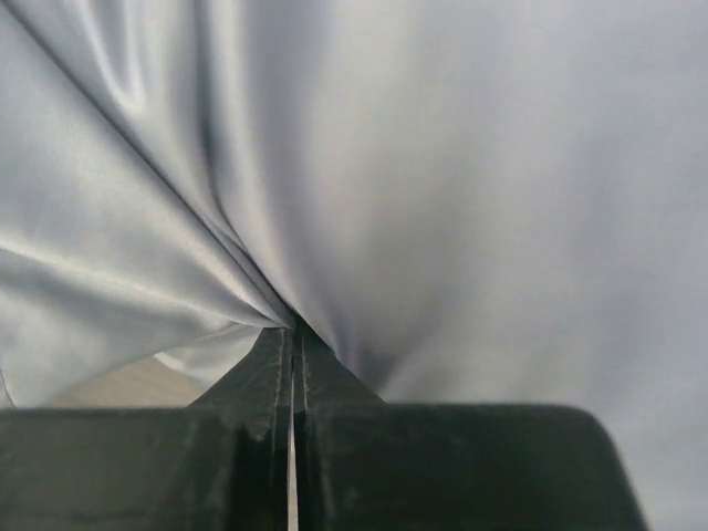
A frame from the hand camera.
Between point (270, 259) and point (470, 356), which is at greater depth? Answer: point (470, 356)
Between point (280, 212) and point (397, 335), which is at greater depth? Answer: point (397, 335)
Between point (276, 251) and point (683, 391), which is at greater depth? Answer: point (683, 391)
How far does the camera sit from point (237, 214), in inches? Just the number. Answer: 5.7
